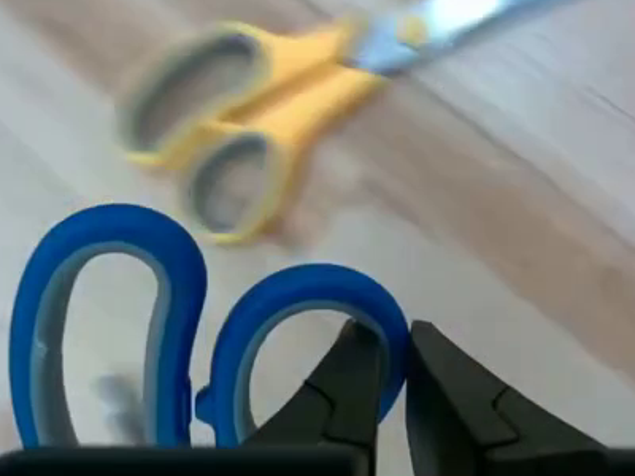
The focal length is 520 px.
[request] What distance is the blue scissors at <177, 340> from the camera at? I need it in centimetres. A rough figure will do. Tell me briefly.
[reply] The range from the camera to the blue scissors at <177, 340> is 10 cm.
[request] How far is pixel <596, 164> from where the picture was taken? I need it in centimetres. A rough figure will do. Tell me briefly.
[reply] The estimated depth of pixel <596, 164> from the camera is 16 cm.
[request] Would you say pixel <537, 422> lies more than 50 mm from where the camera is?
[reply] yes
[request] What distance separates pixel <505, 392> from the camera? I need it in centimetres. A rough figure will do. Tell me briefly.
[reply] The camera is separated from pixel <505, 392> by 7 cm.
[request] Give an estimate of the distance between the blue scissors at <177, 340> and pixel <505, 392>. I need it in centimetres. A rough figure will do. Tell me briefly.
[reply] A string stretched from the blue scissors at <177, 340> to pixel <505, 392> would measure 6 cm.
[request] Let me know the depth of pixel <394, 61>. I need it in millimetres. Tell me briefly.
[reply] Pixel <394, 61> appears at a camera distance of 176 mm.
